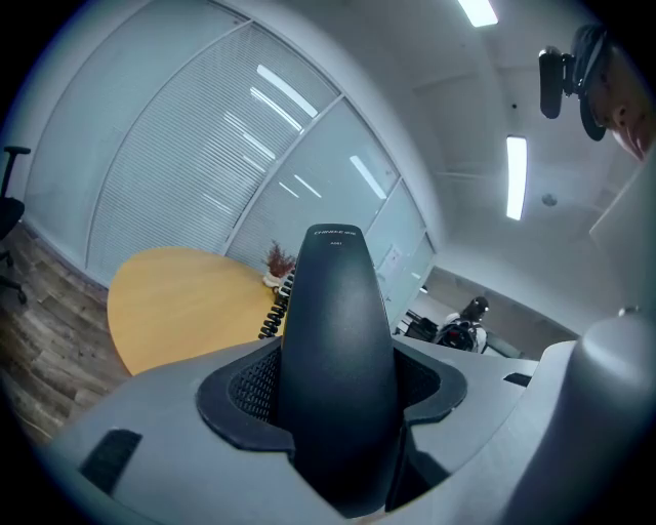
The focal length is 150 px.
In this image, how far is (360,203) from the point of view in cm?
141.7

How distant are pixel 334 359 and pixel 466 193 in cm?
355.1

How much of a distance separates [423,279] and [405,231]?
1.393 meters

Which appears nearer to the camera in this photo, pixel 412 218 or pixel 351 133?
pixel 351 133

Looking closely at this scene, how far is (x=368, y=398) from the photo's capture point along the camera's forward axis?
0.061m

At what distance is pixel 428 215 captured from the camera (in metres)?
2.122

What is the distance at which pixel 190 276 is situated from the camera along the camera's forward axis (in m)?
0.482

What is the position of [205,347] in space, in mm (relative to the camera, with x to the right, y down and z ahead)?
(-305, 208, 289)

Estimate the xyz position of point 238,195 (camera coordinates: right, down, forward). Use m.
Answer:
(-0.607, -0.441, 0.888)

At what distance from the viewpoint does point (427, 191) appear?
1926 mm

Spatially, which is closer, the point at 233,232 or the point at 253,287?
the point at 253,287

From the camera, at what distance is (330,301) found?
9.2cm

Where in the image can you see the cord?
(274, 309)

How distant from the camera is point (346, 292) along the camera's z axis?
0.094m

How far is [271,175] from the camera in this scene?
3.112ft

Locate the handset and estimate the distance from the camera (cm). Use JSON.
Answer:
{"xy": [336, 348], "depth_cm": 7.5}

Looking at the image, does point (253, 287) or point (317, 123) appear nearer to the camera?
point (253, 287)

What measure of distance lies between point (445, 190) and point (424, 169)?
0.796 metres

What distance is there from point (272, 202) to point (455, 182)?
2.994m
